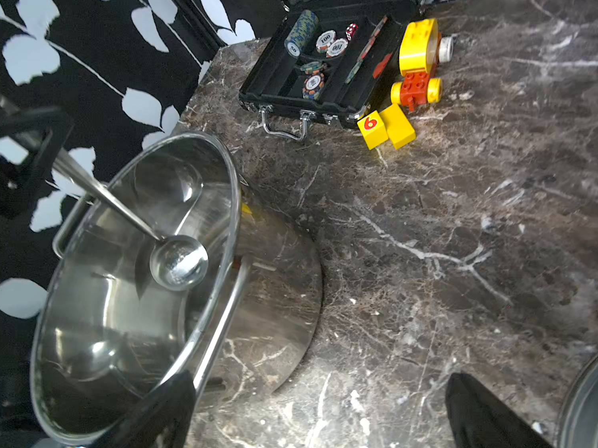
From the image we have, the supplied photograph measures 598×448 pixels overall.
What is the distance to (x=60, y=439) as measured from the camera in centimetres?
19.6

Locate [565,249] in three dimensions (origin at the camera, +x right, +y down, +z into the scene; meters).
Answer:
(0.240, 0.022, 0.223)

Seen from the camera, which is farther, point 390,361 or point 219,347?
point 390,361

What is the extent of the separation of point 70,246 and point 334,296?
304 millimetres

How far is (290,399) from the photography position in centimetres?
29.6

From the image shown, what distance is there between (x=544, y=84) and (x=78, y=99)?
2.640 feet

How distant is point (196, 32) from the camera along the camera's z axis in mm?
741

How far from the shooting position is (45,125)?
0.22 m

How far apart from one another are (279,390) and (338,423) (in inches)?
2.98

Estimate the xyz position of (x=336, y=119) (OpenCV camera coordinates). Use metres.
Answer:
(0.055, -0.140, 0.387)

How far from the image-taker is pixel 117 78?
0.64m

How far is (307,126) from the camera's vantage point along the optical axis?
0.43m

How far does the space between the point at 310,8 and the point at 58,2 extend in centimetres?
48.0

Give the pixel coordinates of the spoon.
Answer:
[125,210]

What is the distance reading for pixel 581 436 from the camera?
0.18 metres

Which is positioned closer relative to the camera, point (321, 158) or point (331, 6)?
point (321, 158)

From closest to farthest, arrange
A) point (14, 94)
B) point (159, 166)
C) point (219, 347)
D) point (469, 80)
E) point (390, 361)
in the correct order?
point (219, 347), point (390, 361), point (159, 166), point (469, 80), point (14, 94)

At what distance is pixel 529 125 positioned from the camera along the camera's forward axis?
0.28 metres
